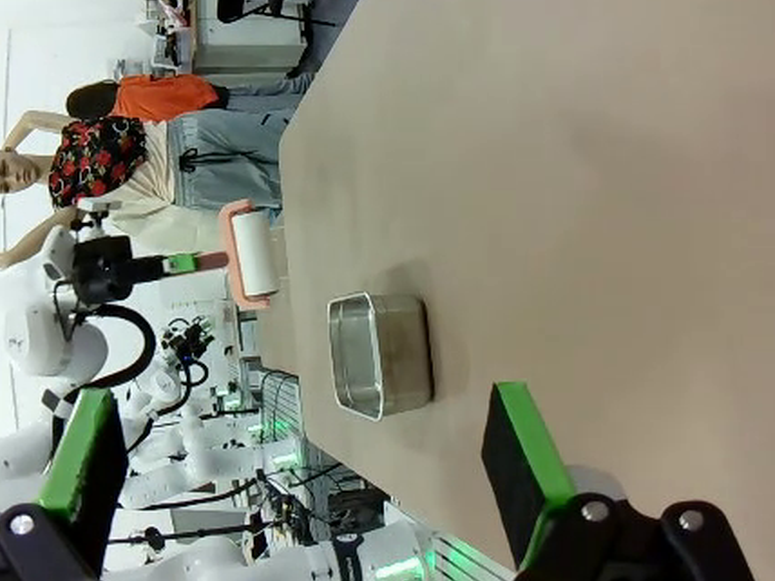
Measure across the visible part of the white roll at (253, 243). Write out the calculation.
Physical size: about 10.1 cm
Endpoints: (248, 212), (262, 294)
Size in the image = sqrt((262 - 248)^2 + (294 - 212)^2) = 83 px
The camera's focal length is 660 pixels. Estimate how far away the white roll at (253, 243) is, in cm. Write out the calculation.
Distance = focal length * physical size / size in the image = 660 * 10.1 / 83 = 80.3 cm
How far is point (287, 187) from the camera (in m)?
1.228
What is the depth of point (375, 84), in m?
0.726
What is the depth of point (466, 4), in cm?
50.0
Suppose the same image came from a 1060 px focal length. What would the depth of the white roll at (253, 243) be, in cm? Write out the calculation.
Distance = focal length * physical size / size in the image = 1060 * 10.1 / 83 = 129.0 cm
